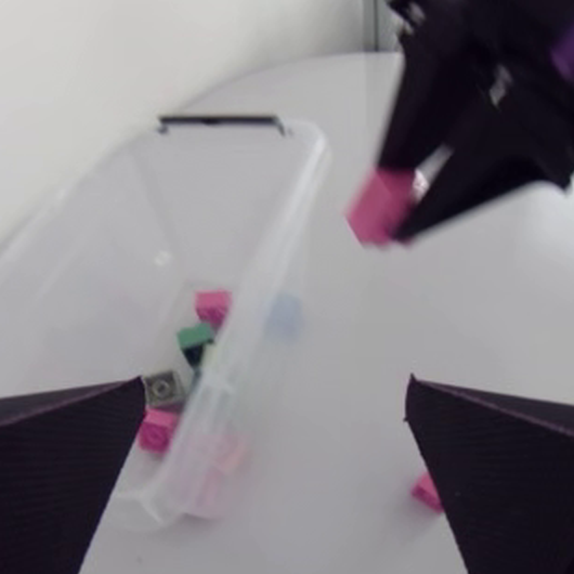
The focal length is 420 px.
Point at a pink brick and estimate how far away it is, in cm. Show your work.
Location: (379, 208)
Endpoints: (361, 240), (403, 172)
Apparent span = √((403 − 361)² + (240 − 172)²) = 80 px
Actual span ≈ 3.7 cm
Depth = focal length × actual span ÷ apparent span = 420 × 3.7 ÷ 80 = 19.4 cm
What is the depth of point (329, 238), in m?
0.47
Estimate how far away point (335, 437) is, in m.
0.32
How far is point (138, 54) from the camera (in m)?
0.64
